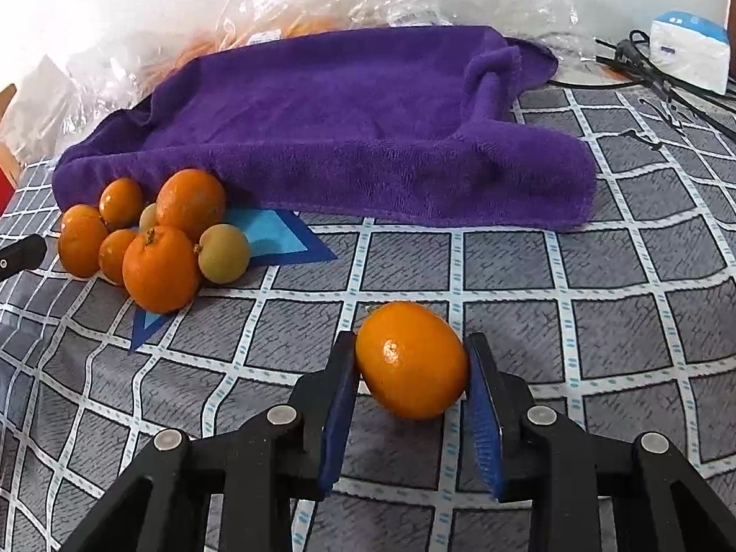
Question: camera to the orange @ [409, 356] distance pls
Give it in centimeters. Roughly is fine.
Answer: Close to 10 centimetres.

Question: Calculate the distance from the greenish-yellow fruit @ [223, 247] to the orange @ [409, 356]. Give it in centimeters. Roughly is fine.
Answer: My estimate is 11 centimetres.

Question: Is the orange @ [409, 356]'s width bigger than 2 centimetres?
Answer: Yes.

